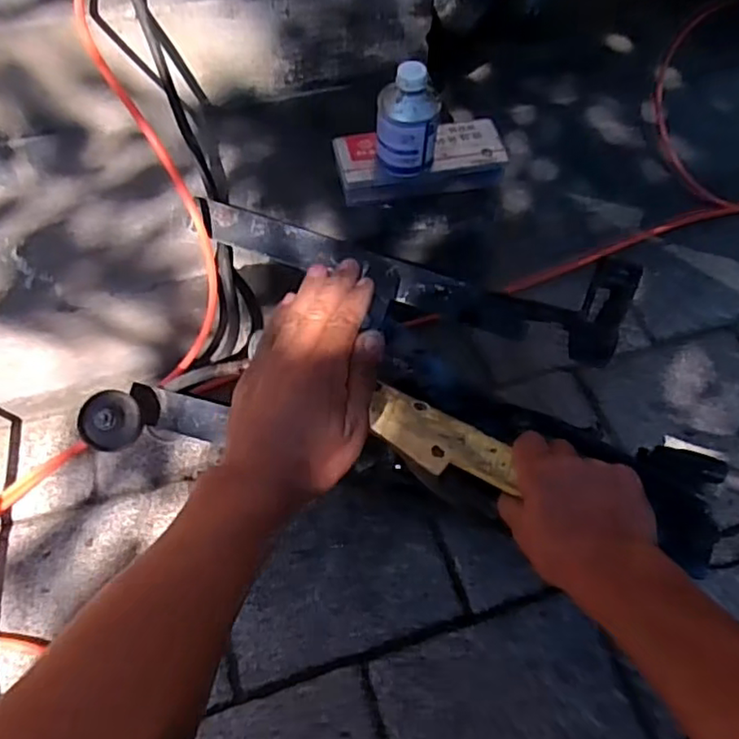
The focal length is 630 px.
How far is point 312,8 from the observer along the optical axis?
72.8 centimetres

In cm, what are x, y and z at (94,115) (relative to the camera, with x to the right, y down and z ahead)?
(-32.4, -30.0, 74.8)

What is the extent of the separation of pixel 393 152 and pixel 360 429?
362 millimetres

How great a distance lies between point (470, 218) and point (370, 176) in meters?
0.13

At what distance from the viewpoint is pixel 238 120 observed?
802 mm

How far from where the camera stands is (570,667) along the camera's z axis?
67.0 centimetres

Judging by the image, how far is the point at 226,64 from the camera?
2.471 feet

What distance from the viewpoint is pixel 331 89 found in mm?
838

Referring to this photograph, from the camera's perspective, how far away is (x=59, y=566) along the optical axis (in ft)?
2.22

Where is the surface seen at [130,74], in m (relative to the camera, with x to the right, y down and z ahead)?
(-0.265, -0.327, 0.703)

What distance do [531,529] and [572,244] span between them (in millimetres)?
611

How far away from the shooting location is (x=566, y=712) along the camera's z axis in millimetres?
654

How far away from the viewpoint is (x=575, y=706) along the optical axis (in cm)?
65.4

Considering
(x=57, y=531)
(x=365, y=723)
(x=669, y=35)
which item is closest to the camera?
(x=365, y=723)

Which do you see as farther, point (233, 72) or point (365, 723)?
point (233, 72)

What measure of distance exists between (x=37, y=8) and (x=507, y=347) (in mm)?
667

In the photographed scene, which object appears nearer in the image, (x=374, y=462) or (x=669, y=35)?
(x=374, y=462)

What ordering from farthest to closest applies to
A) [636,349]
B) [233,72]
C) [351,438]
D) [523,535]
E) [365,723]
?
[636,349] > [233,72] > [365,723] > [523,535] > [351,438]

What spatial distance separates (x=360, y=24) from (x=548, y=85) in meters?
0.48

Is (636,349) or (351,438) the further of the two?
(636,349)

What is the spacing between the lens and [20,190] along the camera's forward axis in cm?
70.8

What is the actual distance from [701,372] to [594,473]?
0.47 metres

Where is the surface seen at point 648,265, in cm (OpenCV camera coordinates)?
(39.2, -14.6, 89.2)
